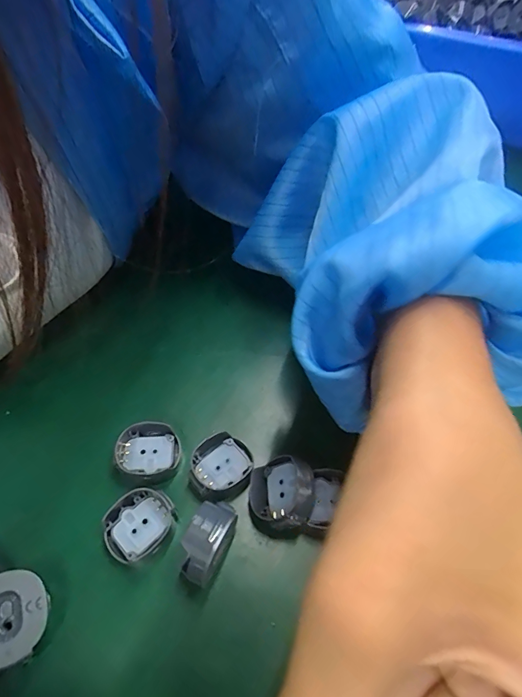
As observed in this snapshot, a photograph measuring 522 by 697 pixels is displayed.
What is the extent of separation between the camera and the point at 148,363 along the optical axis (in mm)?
221

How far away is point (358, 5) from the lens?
16.6 cm

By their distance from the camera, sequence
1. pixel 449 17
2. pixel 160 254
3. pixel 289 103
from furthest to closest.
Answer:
pixel 449 17 > pixel 160 254 > pixel 289 103

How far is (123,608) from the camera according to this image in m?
0.148

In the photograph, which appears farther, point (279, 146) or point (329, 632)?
point (279, 146)

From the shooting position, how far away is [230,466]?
17.3 centimetres

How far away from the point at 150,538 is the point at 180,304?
0.129 meters

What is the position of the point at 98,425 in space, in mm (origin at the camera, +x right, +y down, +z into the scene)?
(-88, 42, 208)

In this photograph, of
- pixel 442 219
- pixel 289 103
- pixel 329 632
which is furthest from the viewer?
pixel 289 103

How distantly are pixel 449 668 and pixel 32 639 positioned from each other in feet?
0.426

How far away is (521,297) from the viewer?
11.8cm

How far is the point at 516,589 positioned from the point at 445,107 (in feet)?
0.552

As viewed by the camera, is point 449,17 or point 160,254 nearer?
point 160,254

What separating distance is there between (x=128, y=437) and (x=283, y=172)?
0.147 metres

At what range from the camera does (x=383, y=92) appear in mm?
169

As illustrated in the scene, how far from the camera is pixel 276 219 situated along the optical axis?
20.5cm

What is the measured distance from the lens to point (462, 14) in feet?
1.360

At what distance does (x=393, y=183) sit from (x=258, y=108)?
7.1 cm

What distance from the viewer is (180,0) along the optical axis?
14.7cm

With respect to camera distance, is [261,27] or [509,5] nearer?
[261,27]

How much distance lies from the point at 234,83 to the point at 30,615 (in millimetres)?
223

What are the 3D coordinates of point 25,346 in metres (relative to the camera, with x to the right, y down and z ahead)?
(-0.101, -0.001, 0.167)

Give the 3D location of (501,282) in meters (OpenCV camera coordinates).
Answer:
(0.068, -0.018, 0.112)
